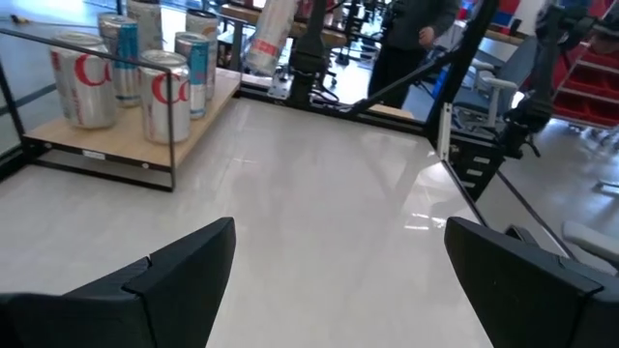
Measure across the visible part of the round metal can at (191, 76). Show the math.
Physical size ≈ 13.8 cm
Endpoints: (191, 33), (191, 118)
Size in pixels = 118 − 33 = 85 px
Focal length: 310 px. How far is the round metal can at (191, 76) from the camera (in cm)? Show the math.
Distance = focal length × physical size ÷ size in pixels = 310 × 13.8 ÷ 85 = 50.3 cm
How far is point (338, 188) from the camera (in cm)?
58.5
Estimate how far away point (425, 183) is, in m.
0.693
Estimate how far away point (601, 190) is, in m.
2.982
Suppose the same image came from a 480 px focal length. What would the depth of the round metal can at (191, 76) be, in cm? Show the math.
Distance = focal length × physical size ÷ size in pixels = 480 × 13.8 ÷ 85 = 77.9 cm
